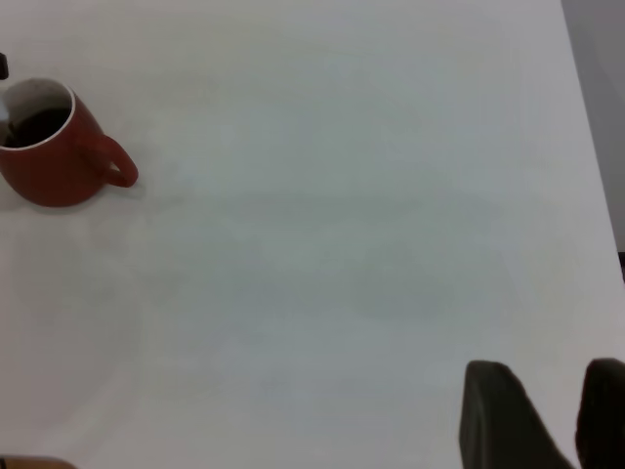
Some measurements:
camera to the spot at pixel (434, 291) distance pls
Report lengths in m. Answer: 0.52 m
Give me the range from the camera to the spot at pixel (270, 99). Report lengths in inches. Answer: 25 in
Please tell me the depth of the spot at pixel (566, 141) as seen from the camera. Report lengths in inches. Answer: 24 in
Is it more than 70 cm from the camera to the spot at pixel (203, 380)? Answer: no
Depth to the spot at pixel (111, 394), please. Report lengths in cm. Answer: 48 cm
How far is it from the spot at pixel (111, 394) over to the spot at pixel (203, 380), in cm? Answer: 7 cm
